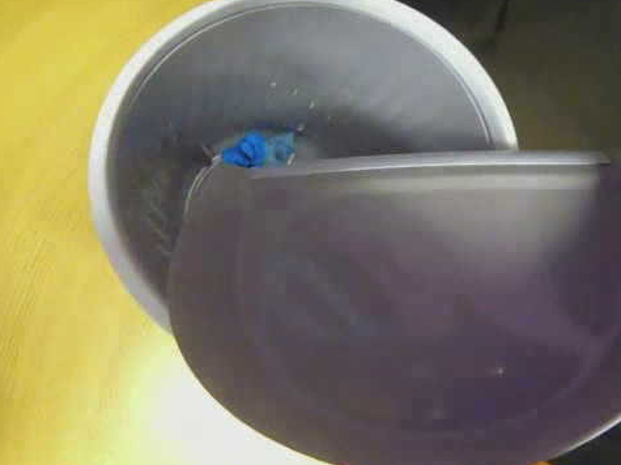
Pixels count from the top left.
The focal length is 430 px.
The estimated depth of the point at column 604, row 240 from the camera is 14.3 cm.
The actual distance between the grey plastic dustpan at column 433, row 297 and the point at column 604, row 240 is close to 8.0 cm.
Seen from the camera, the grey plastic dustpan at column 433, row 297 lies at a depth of 16.1 cm.
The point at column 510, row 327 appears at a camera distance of 14.7 cm.
